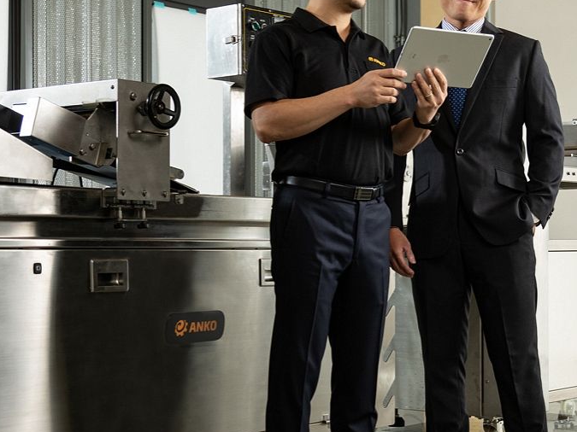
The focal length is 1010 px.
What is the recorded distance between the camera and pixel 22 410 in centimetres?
228

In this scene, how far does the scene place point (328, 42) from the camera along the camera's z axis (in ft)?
7.97

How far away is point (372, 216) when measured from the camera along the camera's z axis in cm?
240

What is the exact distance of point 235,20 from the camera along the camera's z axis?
311cm

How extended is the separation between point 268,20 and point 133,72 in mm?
2468

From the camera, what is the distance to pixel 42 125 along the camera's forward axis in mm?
2358

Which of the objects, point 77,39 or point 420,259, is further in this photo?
point 77,39

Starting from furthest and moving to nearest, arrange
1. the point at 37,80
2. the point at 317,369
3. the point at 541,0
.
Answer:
the point at 541,0 → the point at 37,80 → the point at 317,369

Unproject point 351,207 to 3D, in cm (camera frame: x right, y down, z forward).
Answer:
(15, -2, 235)

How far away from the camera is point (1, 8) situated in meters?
5.04

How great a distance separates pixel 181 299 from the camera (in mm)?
2614

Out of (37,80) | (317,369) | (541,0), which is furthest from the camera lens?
(541,0)

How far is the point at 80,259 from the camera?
239 cm

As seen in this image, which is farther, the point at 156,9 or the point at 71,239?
the point at 156,9

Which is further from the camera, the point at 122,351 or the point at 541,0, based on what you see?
the point at 541,0

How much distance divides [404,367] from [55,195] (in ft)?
6.72

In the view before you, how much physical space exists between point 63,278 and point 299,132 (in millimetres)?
649

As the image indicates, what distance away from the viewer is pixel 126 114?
2.41m

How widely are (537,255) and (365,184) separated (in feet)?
4.88

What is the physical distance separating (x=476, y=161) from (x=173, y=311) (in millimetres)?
858

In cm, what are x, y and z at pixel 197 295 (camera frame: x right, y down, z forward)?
(-24, 21, 266)

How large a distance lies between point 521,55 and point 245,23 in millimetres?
922

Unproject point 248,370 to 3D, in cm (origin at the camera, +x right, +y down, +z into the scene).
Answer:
(-11, 43, 280)
